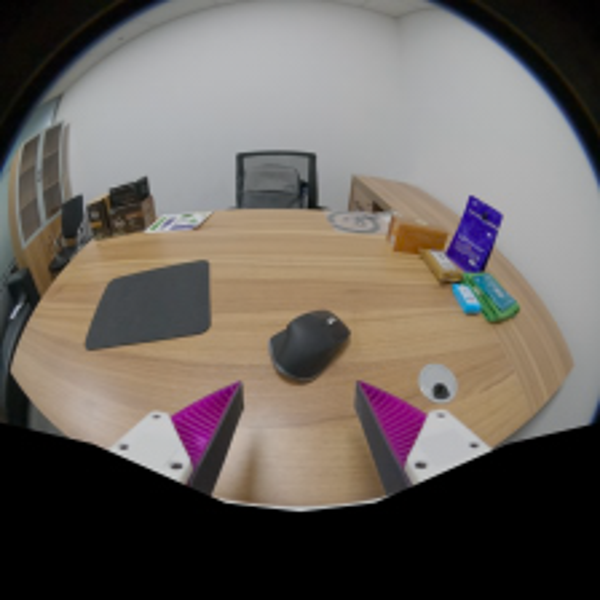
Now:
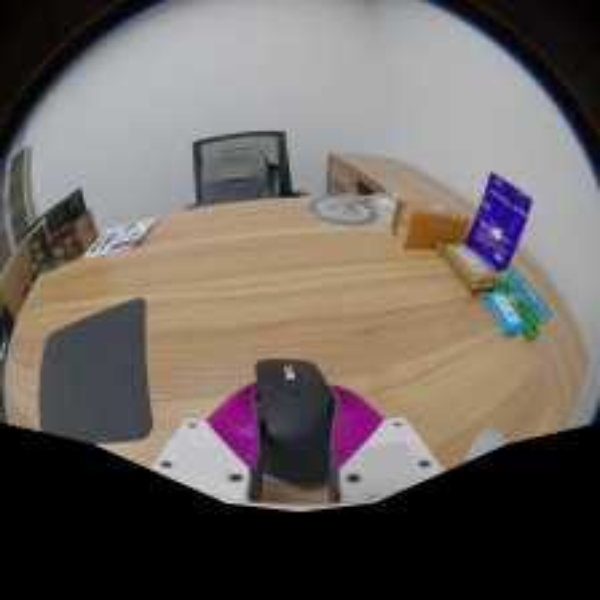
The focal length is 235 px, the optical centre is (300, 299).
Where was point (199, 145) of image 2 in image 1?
[242, 158]
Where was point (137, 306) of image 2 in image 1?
[202, 264]
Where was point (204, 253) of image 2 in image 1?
[252, 239]
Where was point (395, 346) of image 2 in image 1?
[371, 301]
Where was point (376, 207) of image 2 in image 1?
[379, 222]
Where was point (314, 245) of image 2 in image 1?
[328, 242]
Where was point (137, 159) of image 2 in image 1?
[180, 159]
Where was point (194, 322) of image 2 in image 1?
[245, 275]
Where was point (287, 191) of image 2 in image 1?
[314, 205]
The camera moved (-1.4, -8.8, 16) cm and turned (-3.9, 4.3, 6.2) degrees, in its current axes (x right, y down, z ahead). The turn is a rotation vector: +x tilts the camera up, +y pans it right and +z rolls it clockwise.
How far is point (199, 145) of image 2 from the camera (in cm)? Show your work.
Same point in image 1: (242, 158)
Lens distortion: too large to triangulate
Depth ≈ 79.9 cm
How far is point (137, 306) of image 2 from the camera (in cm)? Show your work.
Same point in image 1: (202, 264)
Lens distortion: too large to triangulate
Depth ≈ 27.0 cm
